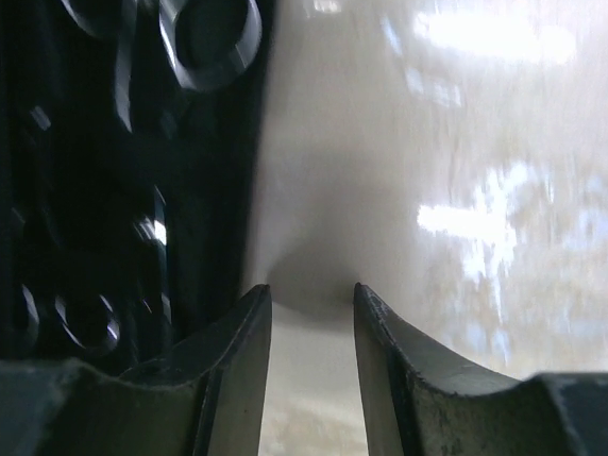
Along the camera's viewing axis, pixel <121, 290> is 6 inches out.
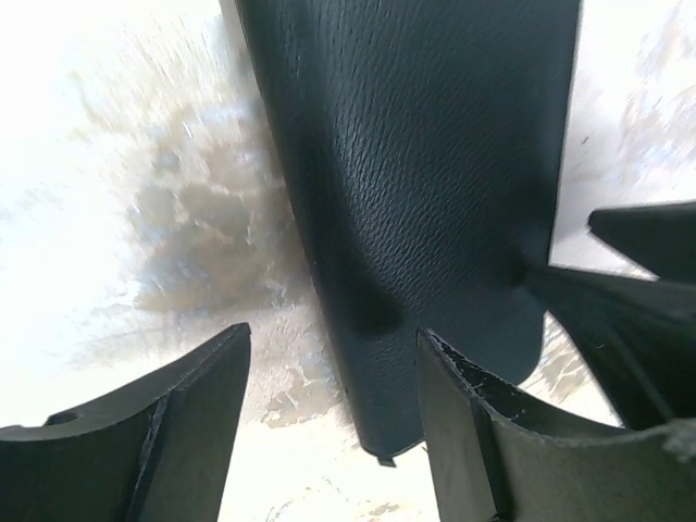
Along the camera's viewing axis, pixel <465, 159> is 6 inches out.
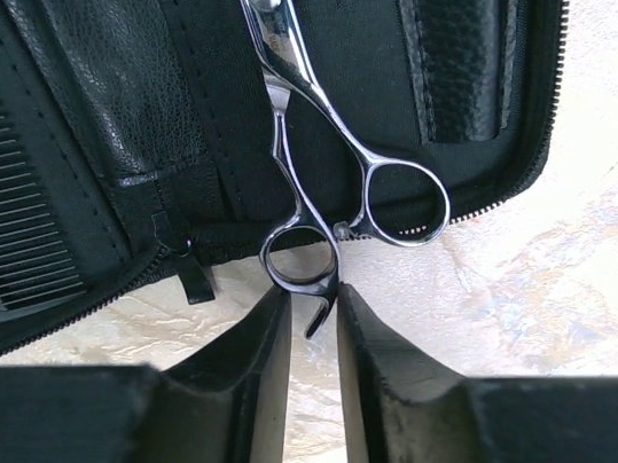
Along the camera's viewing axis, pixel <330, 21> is 4 inches out.
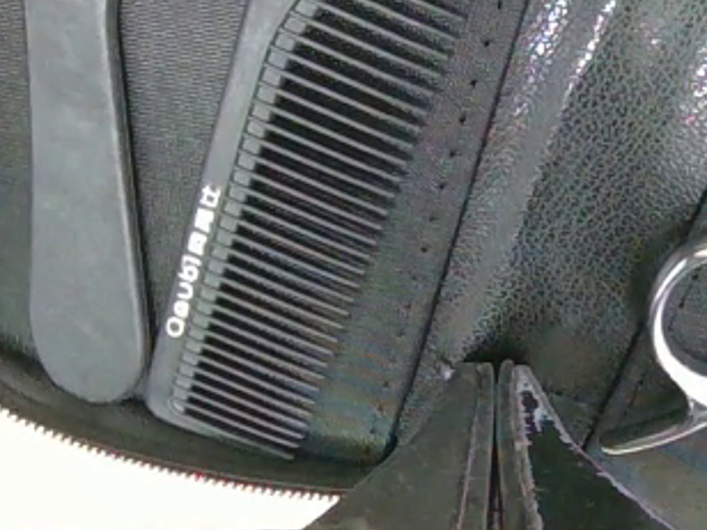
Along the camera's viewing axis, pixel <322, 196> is 6 inches out.
